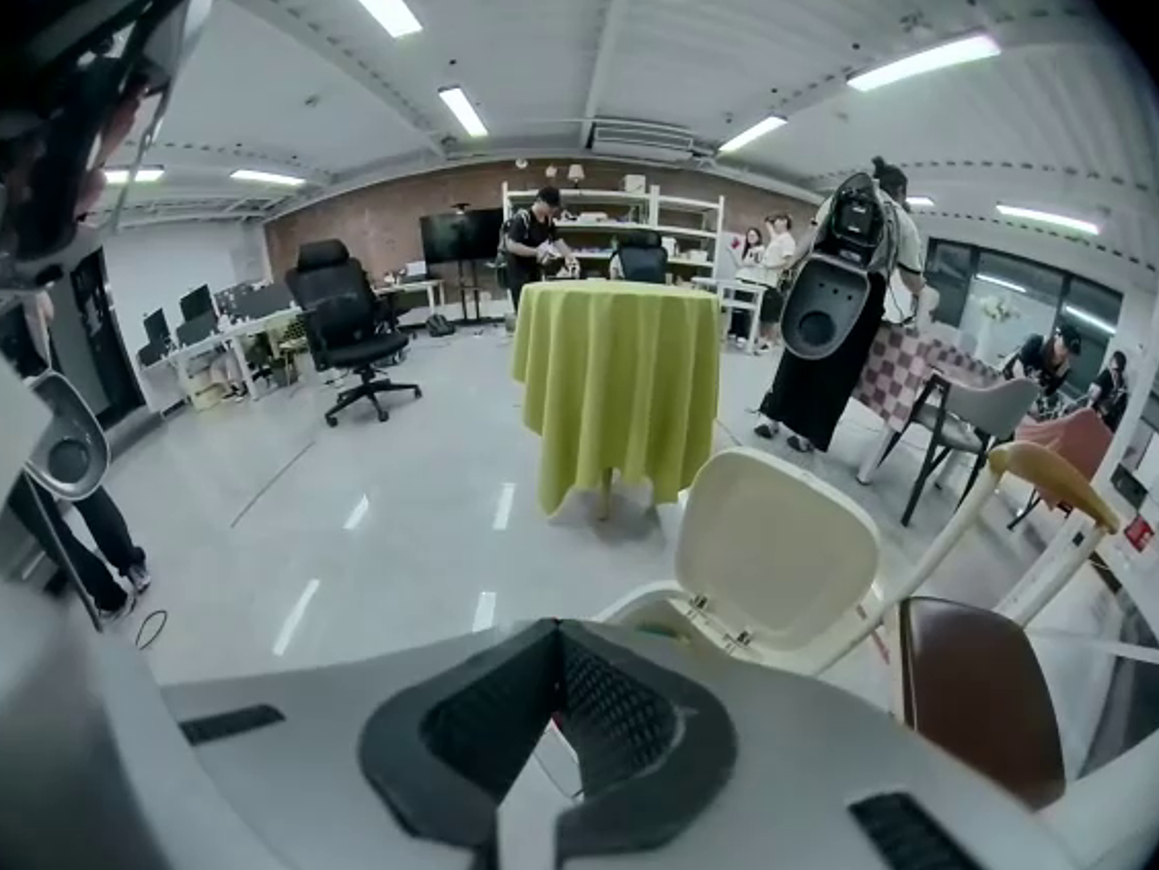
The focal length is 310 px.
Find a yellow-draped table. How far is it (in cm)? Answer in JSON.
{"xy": [615, 379], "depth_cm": 75.2}
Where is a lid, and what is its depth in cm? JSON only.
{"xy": [792, 558], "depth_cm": 23.8}
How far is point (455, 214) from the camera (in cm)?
365.8
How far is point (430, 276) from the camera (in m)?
4.276
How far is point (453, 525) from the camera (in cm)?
103.1
